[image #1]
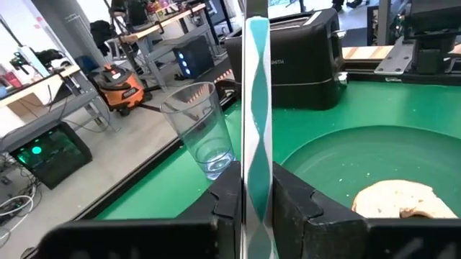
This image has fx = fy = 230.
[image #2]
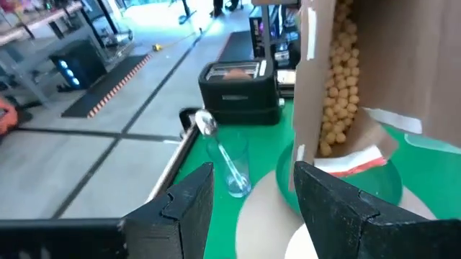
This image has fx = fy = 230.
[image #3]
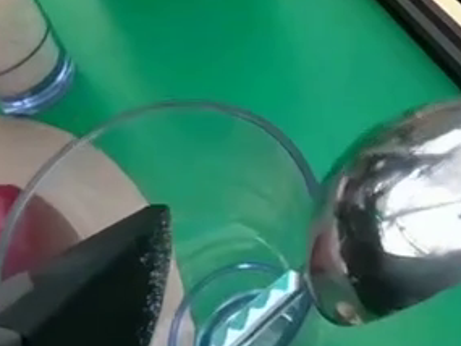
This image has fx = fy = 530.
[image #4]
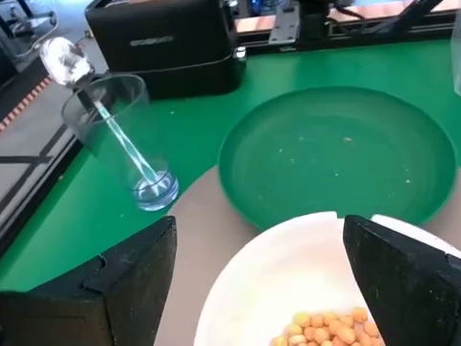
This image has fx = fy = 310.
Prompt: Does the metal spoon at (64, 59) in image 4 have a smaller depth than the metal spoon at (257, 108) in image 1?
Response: no

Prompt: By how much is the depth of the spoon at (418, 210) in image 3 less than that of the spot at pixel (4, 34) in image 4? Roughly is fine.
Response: 11 feet

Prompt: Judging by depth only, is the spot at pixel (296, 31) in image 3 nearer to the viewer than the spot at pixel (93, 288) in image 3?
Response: no

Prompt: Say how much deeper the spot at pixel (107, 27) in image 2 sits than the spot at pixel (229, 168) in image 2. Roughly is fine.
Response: 14 feet

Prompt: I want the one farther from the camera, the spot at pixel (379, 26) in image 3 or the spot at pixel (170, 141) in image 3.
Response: the spot at pixel (379, 26) in image 3

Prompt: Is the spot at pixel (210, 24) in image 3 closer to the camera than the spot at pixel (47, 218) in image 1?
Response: yes

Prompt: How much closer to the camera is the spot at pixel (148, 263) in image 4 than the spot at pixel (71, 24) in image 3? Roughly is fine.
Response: 1 foot

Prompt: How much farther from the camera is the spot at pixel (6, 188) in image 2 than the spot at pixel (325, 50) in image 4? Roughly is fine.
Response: 5 feet

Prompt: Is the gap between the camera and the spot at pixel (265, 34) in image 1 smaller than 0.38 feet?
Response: yes

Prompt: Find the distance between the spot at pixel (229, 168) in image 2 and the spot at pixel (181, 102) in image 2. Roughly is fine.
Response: 7 feet

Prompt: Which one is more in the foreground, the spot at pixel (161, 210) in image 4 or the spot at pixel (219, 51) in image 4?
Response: the spot at pixel (161, 210) in image 4

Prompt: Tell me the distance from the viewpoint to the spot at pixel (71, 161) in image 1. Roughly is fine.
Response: 8 feet

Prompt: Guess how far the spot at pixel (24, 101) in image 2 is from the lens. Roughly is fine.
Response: 10 feet

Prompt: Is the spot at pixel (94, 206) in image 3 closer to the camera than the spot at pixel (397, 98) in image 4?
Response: yes

